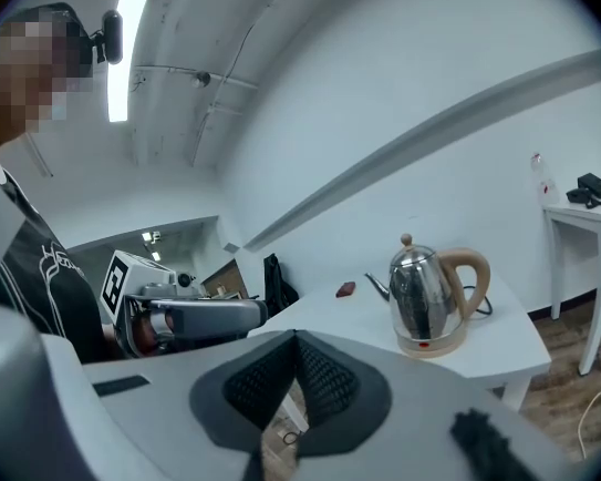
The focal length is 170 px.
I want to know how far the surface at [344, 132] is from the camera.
107.8 cm.

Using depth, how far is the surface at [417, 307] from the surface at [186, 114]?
280.3 cm.

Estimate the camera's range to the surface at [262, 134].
167.1 cm.

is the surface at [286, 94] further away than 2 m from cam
Nope.

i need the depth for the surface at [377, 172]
111.5 cm.

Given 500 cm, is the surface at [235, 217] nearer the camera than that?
Yep.

